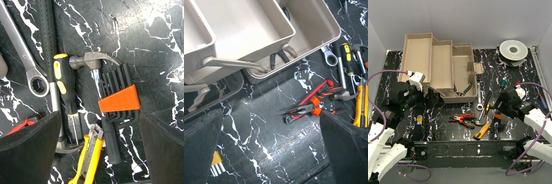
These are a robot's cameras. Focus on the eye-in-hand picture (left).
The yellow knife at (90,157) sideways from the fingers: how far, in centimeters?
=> Roughly 1.5 cm left.
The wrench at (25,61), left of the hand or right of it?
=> Left, as far as I can tell.
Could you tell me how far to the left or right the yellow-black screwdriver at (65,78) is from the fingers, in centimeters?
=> Roughly 4.3 cm left.
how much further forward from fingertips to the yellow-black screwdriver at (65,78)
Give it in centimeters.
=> 7.0 cm from the fingertips.
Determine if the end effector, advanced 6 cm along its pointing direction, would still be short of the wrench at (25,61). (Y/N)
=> Y.
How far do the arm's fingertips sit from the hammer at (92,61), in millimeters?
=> Around 79 mm, I'd say.
